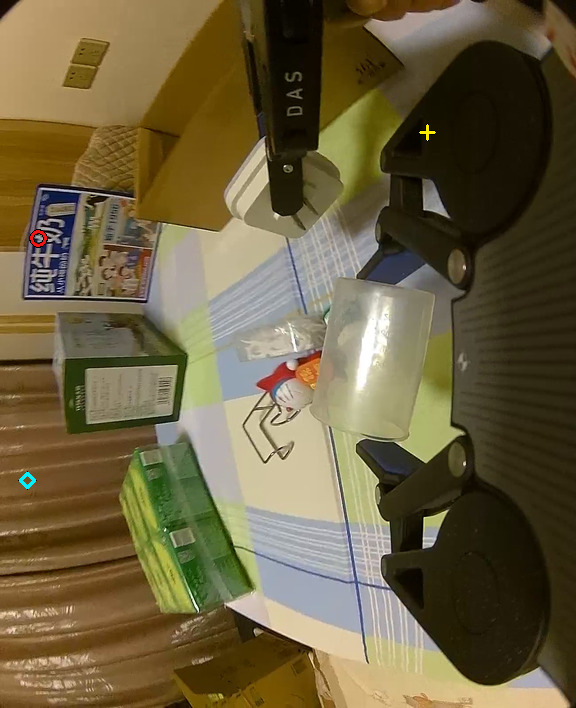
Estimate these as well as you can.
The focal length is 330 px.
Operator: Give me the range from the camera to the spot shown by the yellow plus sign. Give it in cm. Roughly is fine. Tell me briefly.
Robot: About 6 cm.
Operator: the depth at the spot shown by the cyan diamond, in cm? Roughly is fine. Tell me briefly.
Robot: Roughly 99 cm.
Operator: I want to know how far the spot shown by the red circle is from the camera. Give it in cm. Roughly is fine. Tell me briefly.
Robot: 46 cm, roughly.
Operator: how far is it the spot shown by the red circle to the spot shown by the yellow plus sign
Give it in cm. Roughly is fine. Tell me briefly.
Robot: That's roughly 66 cm.
